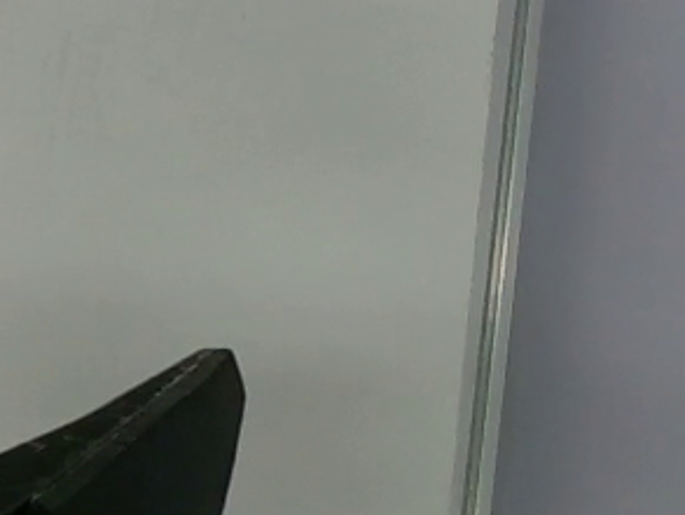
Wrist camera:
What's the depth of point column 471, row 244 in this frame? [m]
0.464 m or so.
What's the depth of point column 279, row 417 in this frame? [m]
0.421 m or so.
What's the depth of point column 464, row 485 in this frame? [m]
0.471 m or so.
